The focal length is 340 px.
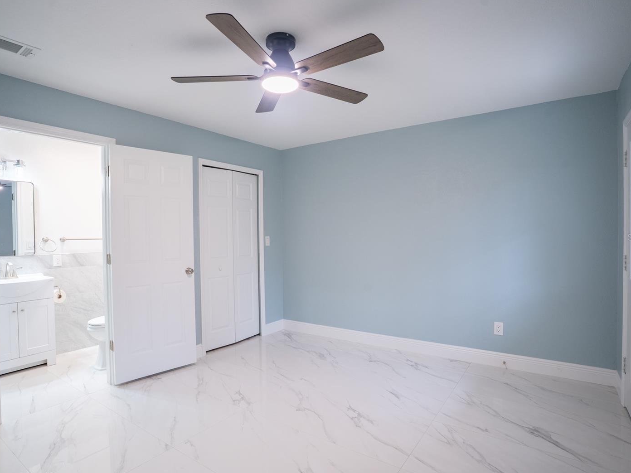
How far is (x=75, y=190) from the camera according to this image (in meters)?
4.18

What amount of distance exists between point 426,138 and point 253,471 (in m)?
3.41

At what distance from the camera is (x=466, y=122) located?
3558 mm

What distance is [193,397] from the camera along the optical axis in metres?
2.79

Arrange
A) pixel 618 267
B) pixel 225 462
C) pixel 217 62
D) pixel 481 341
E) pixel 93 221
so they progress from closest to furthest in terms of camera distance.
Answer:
pixel 225 462, pixel 217 62, pixel 618 267, pixel 481 341, pixel 93 221

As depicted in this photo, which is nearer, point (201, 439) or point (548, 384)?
point (201, 439)

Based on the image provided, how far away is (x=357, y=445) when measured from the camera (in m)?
2.15

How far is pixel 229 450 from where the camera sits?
2.09 metres

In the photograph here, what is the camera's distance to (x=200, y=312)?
148 inches

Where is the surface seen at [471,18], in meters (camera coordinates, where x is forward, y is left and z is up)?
(1.92, -0.86, 1.21)

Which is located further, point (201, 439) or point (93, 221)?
point (93, 221)

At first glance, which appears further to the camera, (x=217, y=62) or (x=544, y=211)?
(x=544, y=211)

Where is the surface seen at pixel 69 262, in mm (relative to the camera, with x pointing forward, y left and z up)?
(4062, 2994, -312)

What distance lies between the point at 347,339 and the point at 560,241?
2.49 meters

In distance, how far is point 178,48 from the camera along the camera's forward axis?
2138 millimetres

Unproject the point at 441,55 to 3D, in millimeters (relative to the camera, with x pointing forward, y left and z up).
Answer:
(2314, -838, 1208)

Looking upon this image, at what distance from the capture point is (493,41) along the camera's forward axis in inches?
84.9

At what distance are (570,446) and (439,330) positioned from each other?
5.30 ft

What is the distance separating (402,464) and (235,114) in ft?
10.2

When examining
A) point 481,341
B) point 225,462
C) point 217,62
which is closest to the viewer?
point 225,462

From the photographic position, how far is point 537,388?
2919 mm

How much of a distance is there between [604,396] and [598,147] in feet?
6.75

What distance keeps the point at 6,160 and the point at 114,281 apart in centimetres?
217
